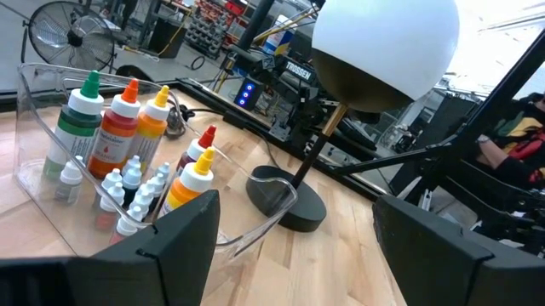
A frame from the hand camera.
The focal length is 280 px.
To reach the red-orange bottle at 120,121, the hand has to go left.
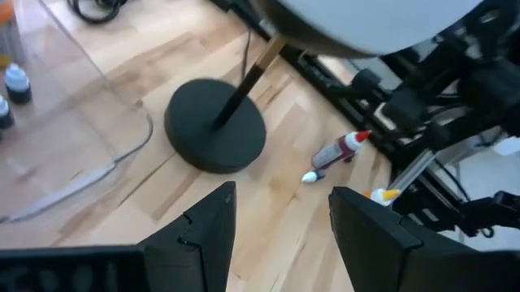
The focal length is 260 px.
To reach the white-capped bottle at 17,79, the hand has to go left.
